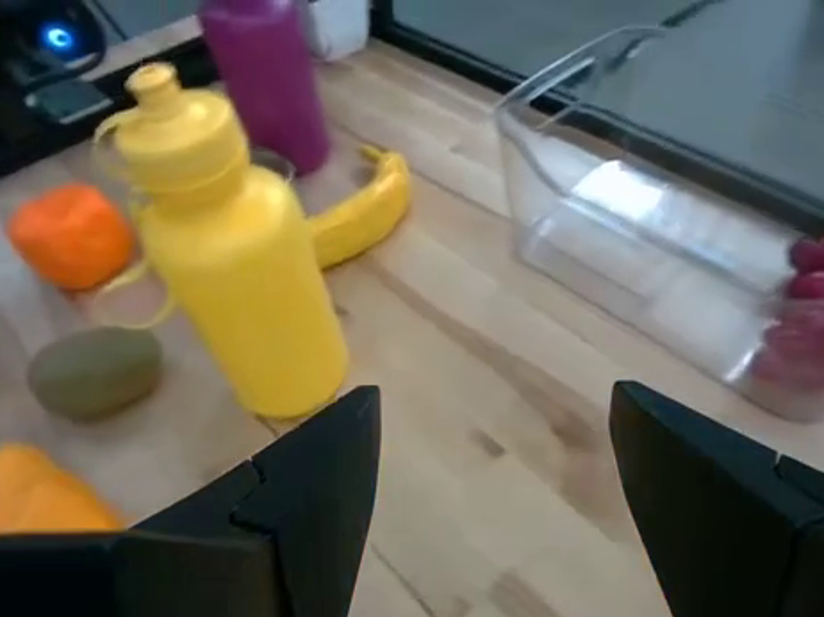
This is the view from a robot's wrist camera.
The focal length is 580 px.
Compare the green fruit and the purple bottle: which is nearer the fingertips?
the green fruit

